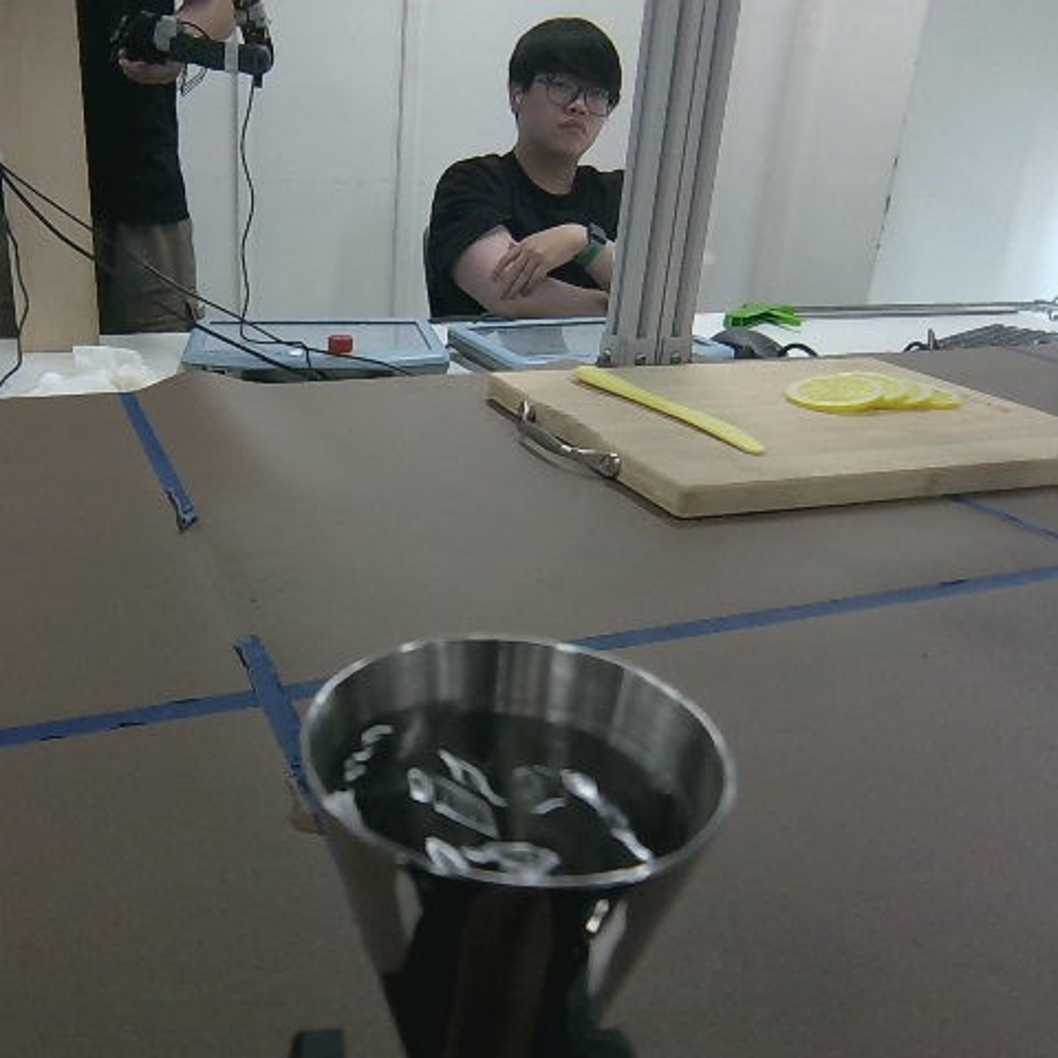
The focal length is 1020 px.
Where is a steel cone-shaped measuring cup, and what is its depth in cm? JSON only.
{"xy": [523, 794], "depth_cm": 19.3}
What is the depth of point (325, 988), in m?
0.230
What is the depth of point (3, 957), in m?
0.235
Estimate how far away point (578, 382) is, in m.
0.684
